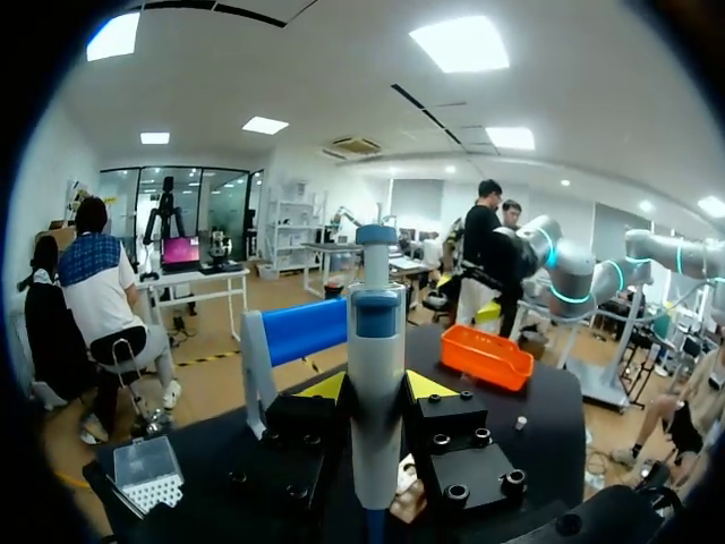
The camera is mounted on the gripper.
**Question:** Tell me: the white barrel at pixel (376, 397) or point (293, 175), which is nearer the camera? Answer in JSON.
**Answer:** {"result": "white barrel at pixel (376, 397)"}

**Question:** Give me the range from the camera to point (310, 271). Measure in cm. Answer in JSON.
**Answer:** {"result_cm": 484.9}

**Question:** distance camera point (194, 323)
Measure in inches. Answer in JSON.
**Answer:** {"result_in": 80.8}

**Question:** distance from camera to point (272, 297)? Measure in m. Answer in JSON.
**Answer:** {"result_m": 3.196}

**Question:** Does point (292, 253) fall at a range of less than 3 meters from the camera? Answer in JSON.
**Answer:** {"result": false}

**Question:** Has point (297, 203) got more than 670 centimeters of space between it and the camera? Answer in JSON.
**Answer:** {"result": false}

